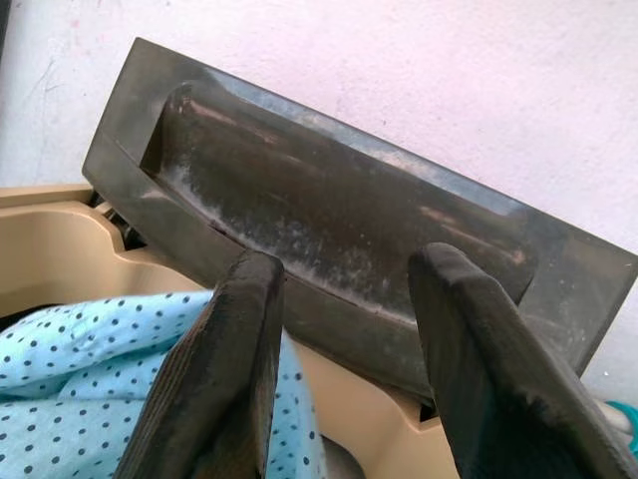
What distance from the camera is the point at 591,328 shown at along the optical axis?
0.271m

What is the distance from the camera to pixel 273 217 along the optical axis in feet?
1.103

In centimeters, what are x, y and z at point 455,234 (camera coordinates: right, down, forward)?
(9.8, -0.1, 29.6)

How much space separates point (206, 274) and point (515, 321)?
31.2 cm

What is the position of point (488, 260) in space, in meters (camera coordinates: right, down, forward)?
(0.120, 0.019, 0.288)

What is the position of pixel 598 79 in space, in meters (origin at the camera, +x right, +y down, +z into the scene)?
(0.273, -0.152, 0.397)

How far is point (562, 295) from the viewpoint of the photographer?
0.274 m

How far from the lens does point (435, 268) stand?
0.086 m

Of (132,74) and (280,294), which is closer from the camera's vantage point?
(280,294)

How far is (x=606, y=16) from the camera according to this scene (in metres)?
0.389

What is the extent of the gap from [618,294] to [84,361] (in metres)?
0.308

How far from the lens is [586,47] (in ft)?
1.299

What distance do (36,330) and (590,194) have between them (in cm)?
47.9

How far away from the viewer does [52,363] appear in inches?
5.76

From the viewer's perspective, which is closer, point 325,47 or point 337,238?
point 337,238

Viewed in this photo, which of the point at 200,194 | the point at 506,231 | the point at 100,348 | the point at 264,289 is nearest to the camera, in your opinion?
the point at 264,289

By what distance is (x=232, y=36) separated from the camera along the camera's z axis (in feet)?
1.615

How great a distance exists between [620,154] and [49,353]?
1.617 feet

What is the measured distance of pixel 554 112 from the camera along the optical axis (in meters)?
0.412

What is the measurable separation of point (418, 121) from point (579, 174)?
17.5cm

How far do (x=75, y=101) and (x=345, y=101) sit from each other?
409 mm

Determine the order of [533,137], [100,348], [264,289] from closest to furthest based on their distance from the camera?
[264,289], [100,348], [533,137]

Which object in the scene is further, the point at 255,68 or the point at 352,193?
the point at 255,68
